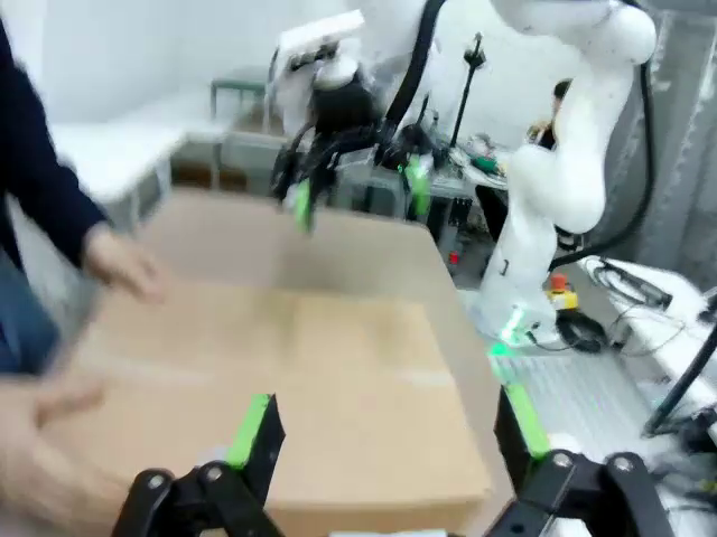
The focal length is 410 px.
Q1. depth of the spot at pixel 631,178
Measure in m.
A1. 2.657 m, roughly.

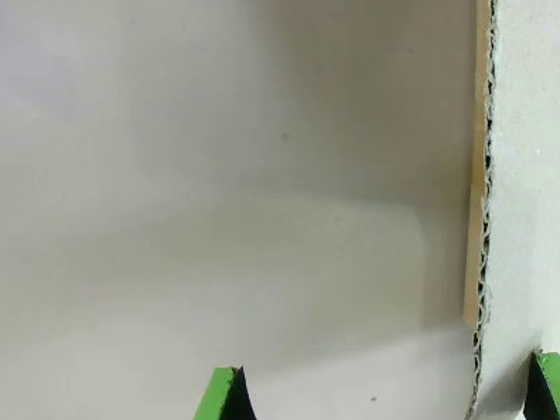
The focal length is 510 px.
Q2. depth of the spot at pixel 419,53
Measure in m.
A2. 0.244 m, roughly.

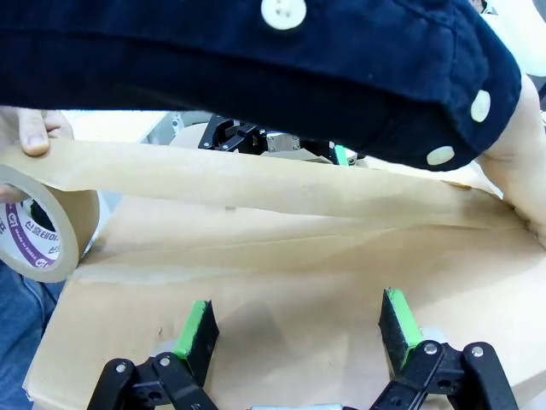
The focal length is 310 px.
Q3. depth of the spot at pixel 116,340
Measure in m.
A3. 0.262 m, roughly.

